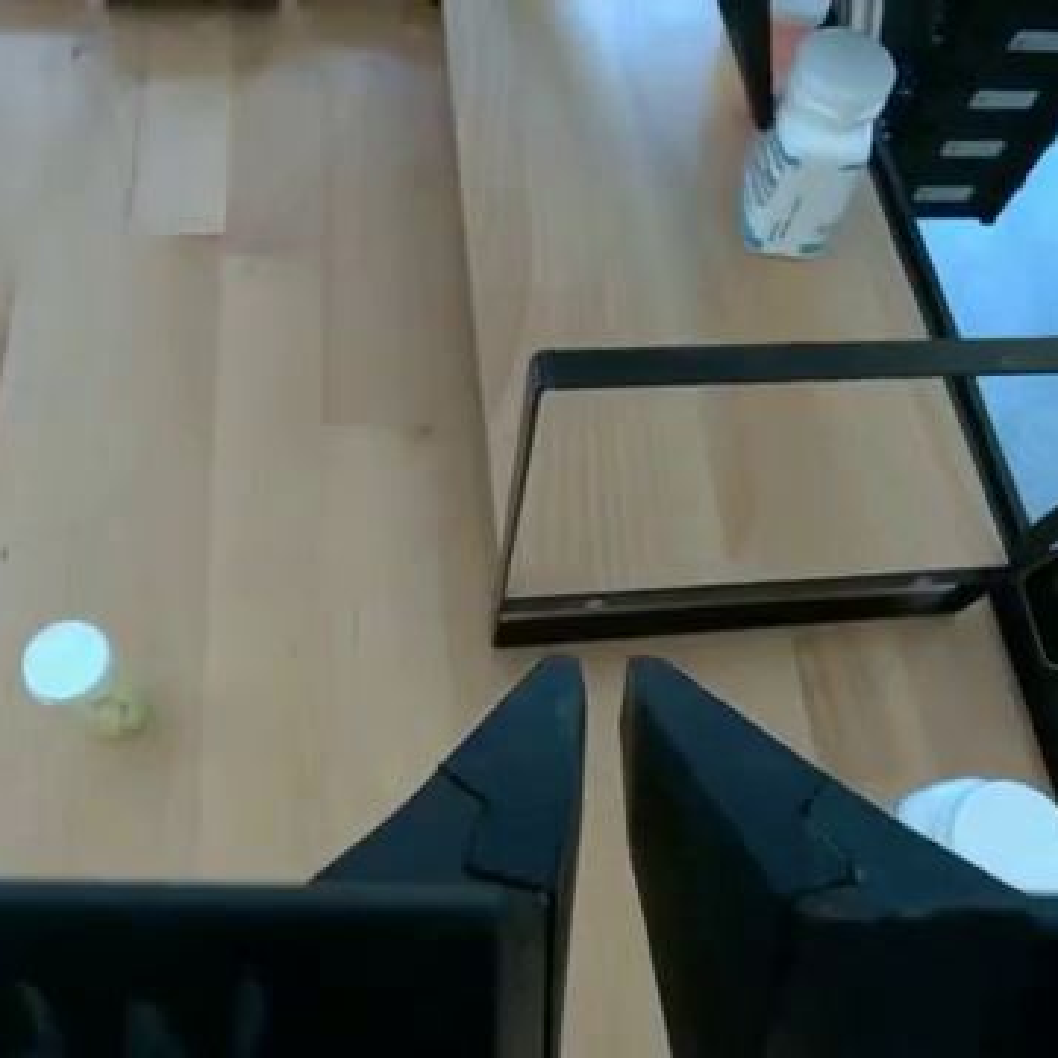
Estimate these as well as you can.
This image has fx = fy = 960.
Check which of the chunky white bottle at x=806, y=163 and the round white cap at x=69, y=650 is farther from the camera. chunky white bottle
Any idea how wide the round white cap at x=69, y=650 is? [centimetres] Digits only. 2.9
